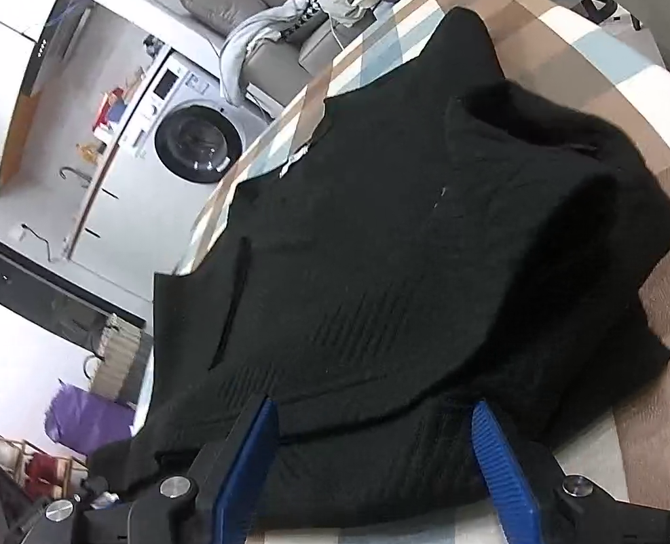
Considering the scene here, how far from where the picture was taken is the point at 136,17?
168.1 cm

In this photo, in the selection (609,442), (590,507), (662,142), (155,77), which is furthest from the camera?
(155,77)

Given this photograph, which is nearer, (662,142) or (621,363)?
(621,363)

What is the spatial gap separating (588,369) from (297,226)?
0.27m

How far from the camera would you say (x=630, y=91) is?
153 mm

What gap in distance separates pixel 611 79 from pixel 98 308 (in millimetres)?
3391

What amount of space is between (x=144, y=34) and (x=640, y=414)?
2934 mm

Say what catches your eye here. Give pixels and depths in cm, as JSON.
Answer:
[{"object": "washing machine", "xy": [193, 142], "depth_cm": 221.7}]

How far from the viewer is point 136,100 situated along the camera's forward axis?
1977 mm

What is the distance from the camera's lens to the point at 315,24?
1.79m

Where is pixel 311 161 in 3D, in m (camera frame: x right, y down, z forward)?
(-0.024, -0.108, 0.395)

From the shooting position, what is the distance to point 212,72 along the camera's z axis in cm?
198.2

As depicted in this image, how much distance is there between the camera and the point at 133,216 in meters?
2.57

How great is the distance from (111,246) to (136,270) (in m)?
0.29

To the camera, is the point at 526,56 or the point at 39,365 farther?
the point at 39,365

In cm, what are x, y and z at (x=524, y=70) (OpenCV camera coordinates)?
(12.0, -13.5, 22.8)

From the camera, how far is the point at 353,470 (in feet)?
0.47

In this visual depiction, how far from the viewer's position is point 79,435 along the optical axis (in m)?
1.39
